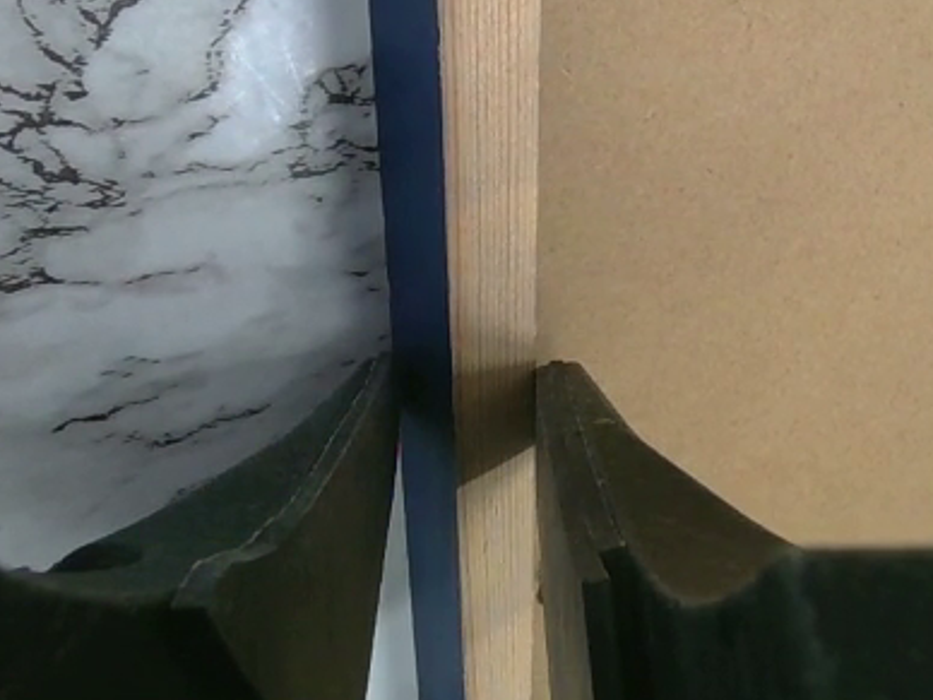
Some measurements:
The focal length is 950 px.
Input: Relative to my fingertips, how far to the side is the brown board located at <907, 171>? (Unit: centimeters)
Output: Right 8.1 centimeters.
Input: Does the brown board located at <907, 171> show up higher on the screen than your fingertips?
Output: Yes.
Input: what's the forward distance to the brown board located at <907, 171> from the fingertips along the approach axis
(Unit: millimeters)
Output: 46 millimeters.
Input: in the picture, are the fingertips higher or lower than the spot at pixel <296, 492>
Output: Higher.
